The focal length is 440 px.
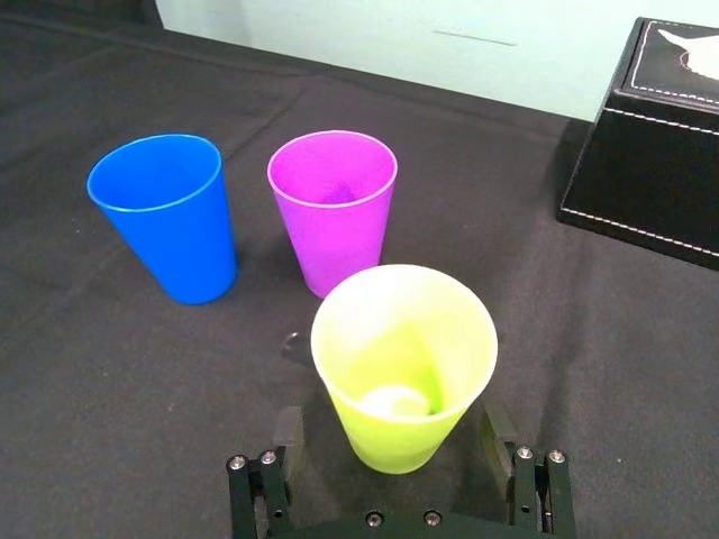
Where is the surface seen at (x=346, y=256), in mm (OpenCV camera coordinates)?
(-9, -10, 228)

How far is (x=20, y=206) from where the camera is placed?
32.5cm

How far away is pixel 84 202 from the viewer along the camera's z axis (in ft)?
1.076

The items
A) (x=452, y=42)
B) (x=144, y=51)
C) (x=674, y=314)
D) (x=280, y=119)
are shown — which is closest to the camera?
(x=674, y=314)

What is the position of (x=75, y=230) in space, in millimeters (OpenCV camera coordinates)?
(-202, -32, 307)

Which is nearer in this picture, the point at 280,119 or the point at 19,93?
the point at 280,119

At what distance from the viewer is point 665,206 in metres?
0.267

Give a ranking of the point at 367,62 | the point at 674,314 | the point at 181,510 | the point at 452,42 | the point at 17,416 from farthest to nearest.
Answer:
the point at 367,62
the point at 452,42
the point at 674,314
the point at 17,416
the point at 181,510

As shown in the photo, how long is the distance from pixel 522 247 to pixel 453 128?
0.150m

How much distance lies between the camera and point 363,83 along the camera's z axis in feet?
1.468

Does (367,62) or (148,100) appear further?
(367,62)

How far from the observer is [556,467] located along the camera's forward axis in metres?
0.145

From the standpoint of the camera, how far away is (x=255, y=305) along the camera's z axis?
263 millimetres

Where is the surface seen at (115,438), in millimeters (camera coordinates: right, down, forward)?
(-120, 78, 211)

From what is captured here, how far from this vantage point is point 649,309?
0.853ft

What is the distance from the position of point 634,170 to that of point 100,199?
0.292 metres

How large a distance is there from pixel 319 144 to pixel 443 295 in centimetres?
11.9

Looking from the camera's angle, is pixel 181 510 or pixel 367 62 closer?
pixel 181 510

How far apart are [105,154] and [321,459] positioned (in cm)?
32.0

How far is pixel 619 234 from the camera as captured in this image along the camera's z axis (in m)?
0.294

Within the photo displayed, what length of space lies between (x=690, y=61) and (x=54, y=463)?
1.325ft

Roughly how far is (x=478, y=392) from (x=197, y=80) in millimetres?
451

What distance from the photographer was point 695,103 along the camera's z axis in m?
0.230
